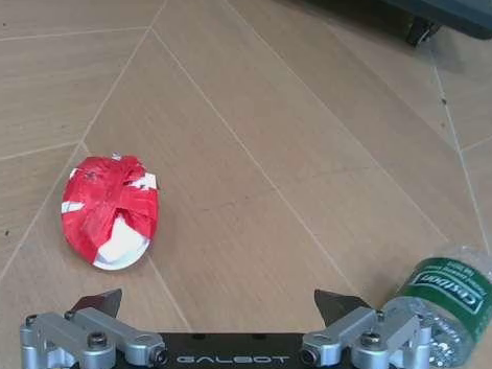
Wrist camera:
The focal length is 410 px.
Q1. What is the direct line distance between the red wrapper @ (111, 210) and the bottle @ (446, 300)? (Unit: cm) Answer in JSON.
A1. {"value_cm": 23.5}

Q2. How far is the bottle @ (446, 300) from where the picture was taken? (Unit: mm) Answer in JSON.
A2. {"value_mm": 279}

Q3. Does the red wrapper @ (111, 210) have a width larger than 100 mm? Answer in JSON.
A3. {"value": false}

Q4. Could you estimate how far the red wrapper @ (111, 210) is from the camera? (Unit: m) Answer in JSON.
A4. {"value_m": 0.271}

